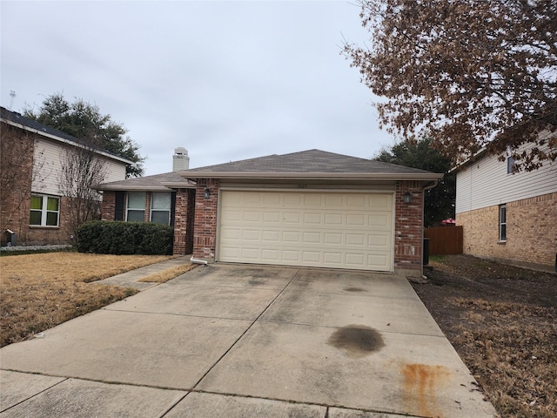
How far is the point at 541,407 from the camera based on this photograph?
3.00m

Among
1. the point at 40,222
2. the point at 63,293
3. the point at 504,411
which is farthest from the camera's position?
the point at 40,222

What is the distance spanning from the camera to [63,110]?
2855 centimetres

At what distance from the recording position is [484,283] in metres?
9.70

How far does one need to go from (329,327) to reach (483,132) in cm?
595

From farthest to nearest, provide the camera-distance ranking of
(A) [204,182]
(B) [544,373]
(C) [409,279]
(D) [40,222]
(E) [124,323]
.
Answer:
(D) [40,222], (A) [204,182], (C) [409,279], (E) [124,323], (B) [544,373]

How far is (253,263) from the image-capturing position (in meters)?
10.4

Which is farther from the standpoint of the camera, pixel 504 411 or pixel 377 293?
pixel 377 293

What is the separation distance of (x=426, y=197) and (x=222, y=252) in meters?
22.0

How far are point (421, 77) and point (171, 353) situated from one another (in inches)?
272

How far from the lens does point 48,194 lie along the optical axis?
17297 millimetres

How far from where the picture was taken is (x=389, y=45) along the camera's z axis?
8.07 metres

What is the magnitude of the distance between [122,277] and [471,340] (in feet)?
23.9

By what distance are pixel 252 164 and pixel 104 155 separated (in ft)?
37.6

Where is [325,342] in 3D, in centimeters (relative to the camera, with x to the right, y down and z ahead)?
(59, 170, 459)

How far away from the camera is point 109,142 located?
30219 millimetres

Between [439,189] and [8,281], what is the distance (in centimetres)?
2732

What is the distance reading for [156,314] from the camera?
5.68 metres

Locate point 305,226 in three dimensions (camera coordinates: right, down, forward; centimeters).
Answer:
(77, 50, 1013)

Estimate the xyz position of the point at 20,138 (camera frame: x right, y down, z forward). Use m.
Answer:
(-10.13, -2.75, 14.14)

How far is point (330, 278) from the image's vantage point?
877cm

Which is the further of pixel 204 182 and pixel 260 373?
pixel 204 182
